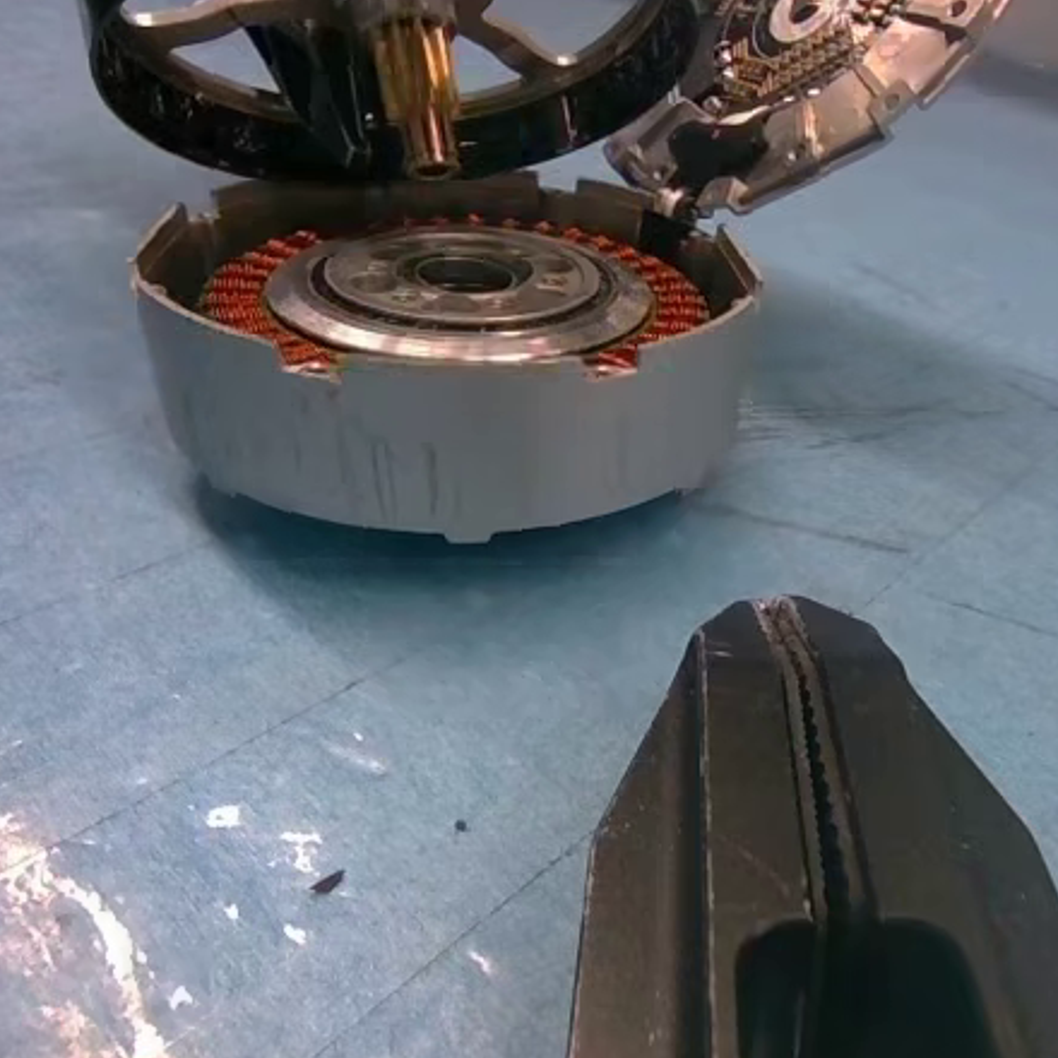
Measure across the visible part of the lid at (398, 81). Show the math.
True size ≈ 13.4 cm
Edges: (94, 81), (948, 81)
Size in pixels = 948 - 94 = 854 px
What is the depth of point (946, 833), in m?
0.066
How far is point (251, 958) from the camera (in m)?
0.092
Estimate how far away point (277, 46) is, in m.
0.146
